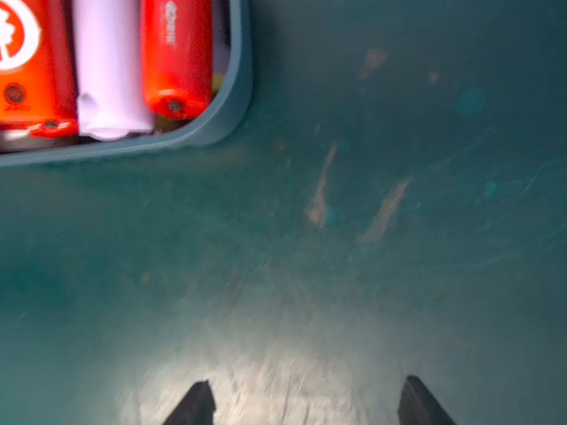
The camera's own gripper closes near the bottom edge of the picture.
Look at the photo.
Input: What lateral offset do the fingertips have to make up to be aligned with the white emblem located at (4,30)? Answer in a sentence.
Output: Measured sideways from the fingers, the position of the white emblem located at (4,30) is 140 mm left.
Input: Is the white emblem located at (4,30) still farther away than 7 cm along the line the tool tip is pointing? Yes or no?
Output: yes
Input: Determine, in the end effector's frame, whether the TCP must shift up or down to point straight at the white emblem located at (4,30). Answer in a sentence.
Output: In gripper coordinates, pointing straight at the white emblem located at (4,30) requires the gripper to move up.
